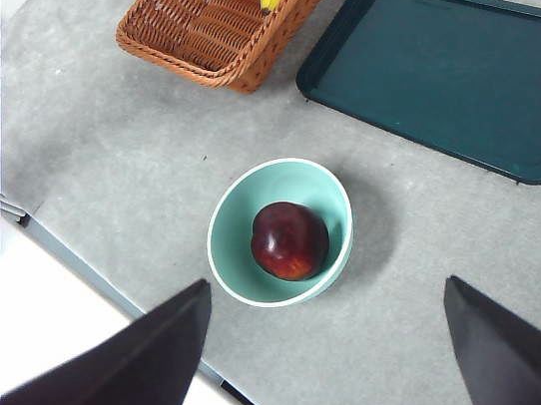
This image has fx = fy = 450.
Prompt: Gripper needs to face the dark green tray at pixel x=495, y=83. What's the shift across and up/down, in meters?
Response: 0.147 m to the right / 0.011 m up

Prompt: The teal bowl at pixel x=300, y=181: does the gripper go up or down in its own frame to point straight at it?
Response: down

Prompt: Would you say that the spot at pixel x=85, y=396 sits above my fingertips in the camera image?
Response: no

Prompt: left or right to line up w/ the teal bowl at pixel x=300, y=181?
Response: left

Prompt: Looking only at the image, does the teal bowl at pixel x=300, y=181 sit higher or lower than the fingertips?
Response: higher

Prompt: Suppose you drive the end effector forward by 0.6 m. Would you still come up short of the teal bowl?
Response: no

